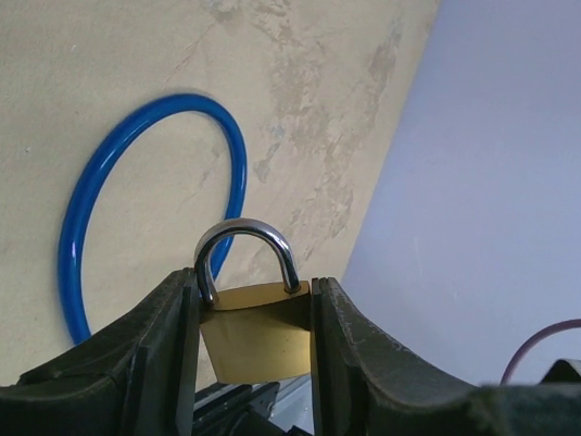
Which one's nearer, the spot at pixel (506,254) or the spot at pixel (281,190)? the spot at pixel (281,190)
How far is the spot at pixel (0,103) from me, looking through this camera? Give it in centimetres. approx. 21.7 cm
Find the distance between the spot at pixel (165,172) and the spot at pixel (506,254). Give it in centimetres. approx. 56.7 cm
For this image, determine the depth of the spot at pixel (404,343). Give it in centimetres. approx. 77.8 cm
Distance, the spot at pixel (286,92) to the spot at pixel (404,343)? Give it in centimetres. approx. 51.2 cm
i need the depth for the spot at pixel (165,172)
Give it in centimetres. approx. 33.1 cm
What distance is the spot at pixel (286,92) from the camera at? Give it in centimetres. approx. 42.8 cm
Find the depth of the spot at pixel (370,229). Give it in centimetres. approx. 80.8 cm
